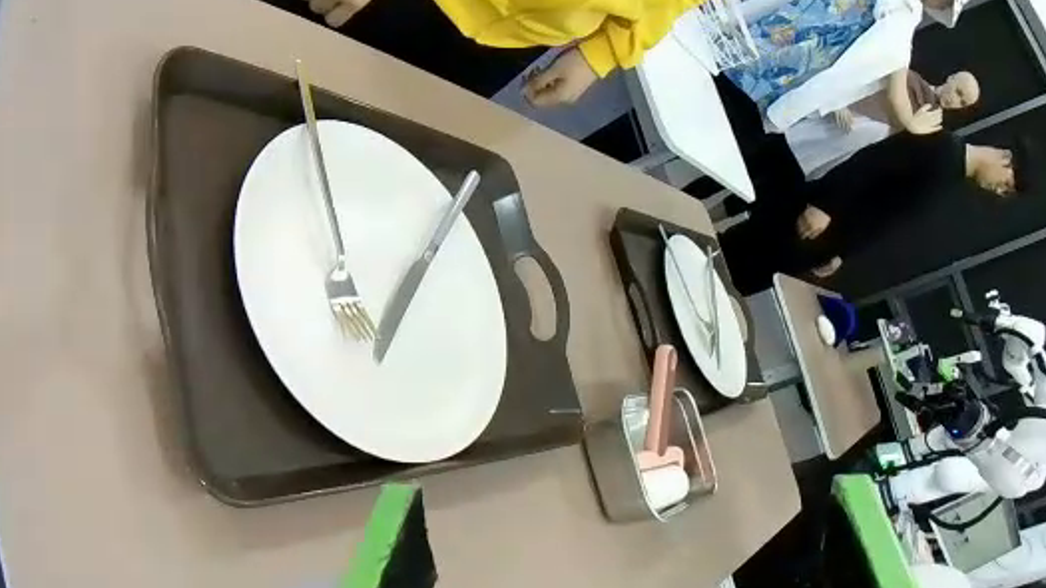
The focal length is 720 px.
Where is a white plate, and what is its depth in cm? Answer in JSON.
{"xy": [724, 371], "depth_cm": 106.2}
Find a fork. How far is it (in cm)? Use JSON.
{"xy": [347, 305], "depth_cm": 46.3}
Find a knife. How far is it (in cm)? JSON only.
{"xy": [409, 286], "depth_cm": 52.1}
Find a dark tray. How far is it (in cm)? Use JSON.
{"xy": [258, 451], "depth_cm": 37.6}
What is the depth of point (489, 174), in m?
0.679
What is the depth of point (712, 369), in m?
1.017
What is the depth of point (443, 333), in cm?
54.2
